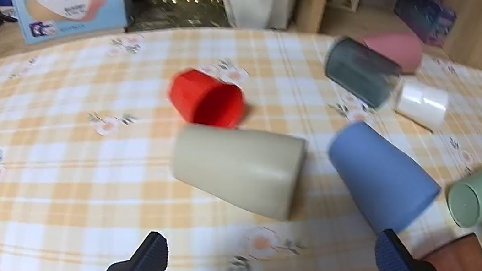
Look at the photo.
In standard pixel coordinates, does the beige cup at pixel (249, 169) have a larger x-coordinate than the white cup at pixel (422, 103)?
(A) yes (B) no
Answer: (B) no
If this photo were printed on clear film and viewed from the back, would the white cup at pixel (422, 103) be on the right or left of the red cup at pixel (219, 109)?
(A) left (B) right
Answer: (A) left
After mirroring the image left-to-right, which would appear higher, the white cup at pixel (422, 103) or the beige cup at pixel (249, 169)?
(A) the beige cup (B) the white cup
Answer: (B) the white cup
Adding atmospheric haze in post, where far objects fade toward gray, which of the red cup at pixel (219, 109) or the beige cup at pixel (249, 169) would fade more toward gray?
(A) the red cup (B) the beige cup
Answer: (A) the red cup
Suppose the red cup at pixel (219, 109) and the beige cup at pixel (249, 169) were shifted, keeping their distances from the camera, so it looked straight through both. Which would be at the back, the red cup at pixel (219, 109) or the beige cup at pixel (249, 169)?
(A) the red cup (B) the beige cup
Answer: (A) the red cup
